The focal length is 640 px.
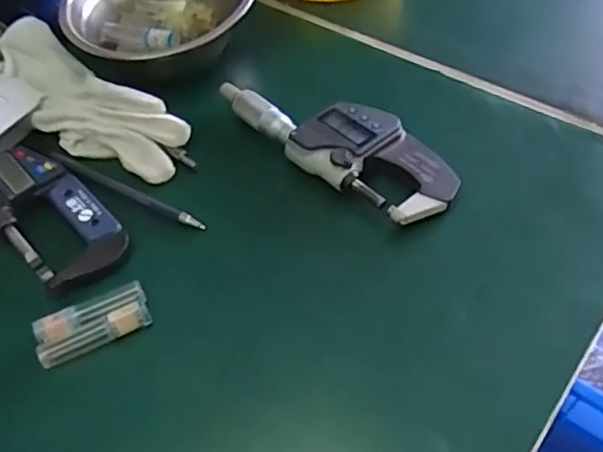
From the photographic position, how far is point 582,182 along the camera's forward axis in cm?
35.6

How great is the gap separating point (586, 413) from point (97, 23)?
656 millimetres

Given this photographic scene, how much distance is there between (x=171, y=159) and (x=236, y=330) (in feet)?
0.39

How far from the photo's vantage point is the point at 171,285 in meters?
0.34

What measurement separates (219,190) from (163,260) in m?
0.06

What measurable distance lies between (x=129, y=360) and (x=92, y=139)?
0.497 ft

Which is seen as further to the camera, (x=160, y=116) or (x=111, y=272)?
(x=160, y=116)

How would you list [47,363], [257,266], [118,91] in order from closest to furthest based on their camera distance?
[47,363] < [257,266] < [118,91]

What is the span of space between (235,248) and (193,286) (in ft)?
0.10

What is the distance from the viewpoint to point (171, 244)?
0.35m

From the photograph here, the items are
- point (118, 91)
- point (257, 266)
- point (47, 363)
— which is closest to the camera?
point (47, 363)

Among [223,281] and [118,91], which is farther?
[118,91]

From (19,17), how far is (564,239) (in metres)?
0.38

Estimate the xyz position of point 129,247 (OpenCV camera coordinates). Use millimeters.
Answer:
(-95, 12, 348)

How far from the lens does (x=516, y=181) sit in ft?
1.18

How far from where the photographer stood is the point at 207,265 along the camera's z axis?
345mm

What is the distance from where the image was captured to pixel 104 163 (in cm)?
39.1

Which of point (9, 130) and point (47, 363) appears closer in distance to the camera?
point (47, 363)

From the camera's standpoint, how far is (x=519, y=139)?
1.231ft

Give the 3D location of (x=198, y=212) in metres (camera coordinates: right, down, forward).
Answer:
(-0.059, -0.007, 0.363)

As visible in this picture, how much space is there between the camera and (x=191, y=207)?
367 millimetres

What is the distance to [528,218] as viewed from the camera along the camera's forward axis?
1.143 ft

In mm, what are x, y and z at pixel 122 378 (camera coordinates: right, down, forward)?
(-90, 77, 316)
